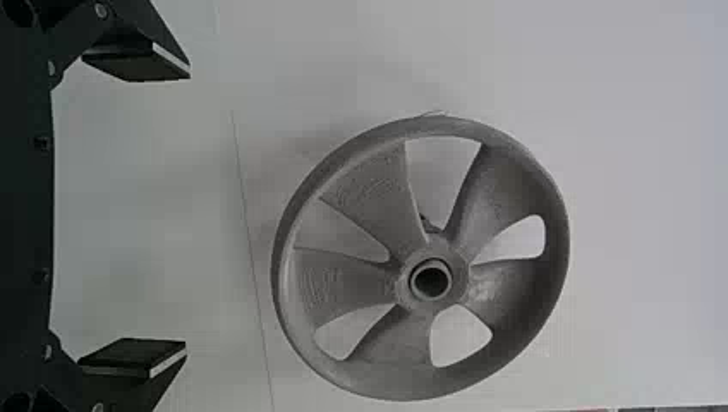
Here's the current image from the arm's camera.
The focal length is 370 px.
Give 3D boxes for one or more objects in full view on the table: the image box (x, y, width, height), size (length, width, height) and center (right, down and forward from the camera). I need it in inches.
gray plastic fan wheel: [271, 115, 299, 285], [11.1, 10.6, 5.2], [2.4, 2.1, 15.0] in

